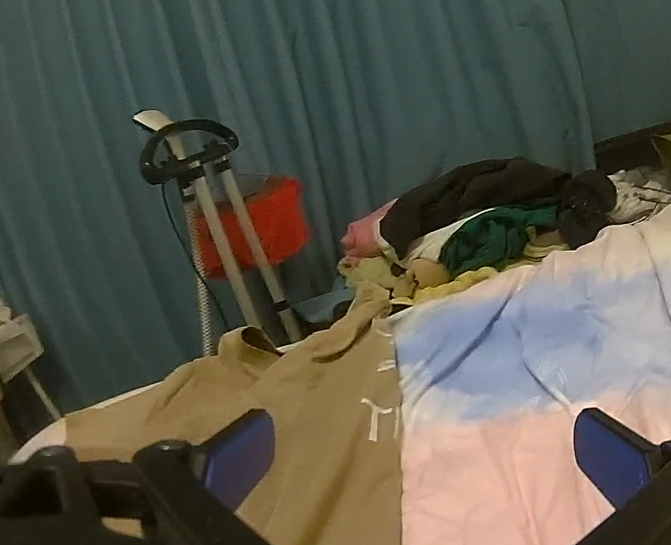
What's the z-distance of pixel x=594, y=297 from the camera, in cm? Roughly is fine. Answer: approx. 55 cm
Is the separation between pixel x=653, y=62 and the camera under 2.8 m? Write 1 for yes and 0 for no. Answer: 1
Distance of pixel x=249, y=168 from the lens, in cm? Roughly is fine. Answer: approx. 172 cm
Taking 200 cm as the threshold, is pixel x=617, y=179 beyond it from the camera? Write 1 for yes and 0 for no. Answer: 0
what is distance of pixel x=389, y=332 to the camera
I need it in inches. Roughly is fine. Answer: approx. 25 in
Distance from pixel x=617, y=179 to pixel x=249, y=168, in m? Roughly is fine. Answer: approx. 1.15 m
